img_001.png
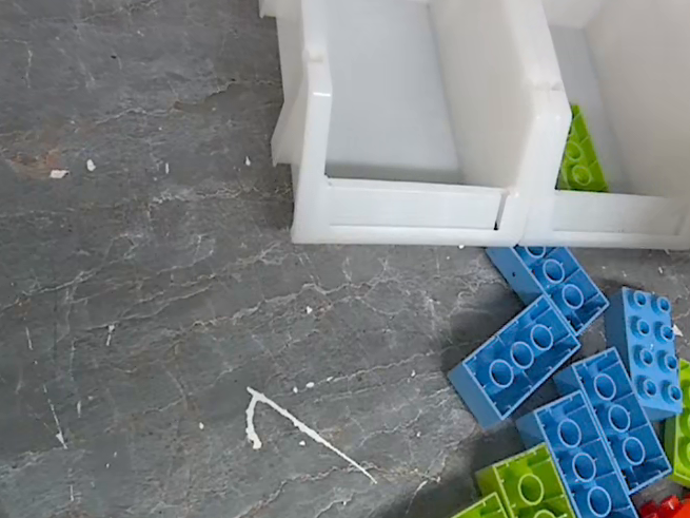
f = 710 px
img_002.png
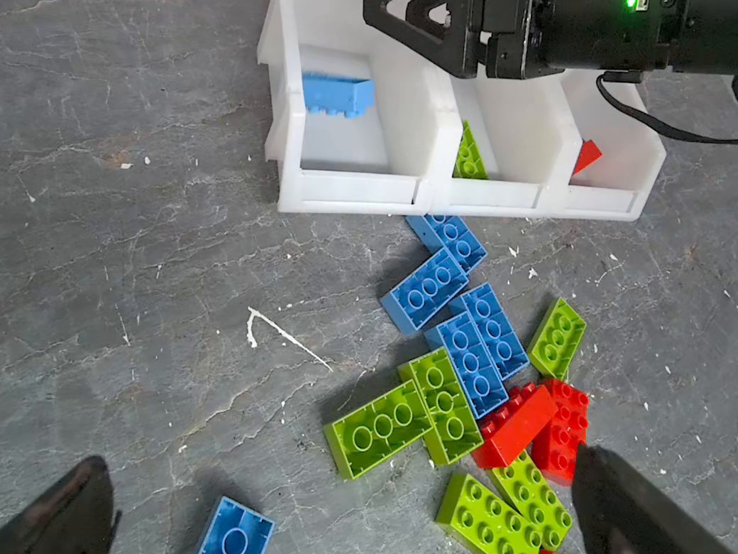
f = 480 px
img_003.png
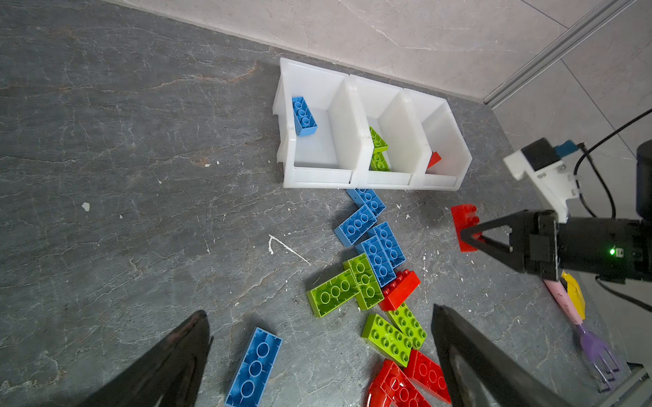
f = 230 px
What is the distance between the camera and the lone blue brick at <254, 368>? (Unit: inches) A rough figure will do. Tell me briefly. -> Roughly 10 inches.
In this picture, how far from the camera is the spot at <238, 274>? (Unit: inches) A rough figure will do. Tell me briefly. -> It's about 11 inches away.
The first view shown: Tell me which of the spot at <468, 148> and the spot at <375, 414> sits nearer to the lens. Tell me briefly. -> Closer: the spot at <375, 414>
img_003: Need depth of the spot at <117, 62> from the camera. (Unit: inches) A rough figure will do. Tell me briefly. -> Approximately 13 inches.
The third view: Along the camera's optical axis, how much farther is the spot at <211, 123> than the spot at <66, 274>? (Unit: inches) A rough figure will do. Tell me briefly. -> Estimated 5 inches.
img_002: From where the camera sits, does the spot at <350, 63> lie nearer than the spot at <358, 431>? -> no
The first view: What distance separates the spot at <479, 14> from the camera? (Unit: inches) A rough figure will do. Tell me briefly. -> I'd estimate 15 inches.
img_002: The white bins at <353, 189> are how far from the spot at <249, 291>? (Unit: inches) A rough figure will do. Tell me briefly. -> About 4 inches, straight-line.
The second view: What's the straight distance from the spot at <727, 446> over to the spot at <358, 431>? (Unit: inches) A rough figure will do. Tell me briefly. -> Somewhere around 14 inches.
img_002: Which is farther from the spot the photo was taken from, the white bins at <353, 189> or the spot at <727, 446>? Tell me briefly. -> Looks like the spot at <727, 446>.
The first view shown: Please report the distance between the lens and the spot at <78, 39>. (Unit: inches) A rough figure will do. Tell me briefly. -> It's 14 inches away.
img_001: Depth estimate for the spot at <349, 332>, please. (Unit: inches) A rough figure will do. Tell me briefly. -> It's about 14 inches away.
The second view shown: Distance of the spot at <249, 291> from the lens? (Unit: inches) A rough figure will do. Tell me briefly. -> 13 inches.
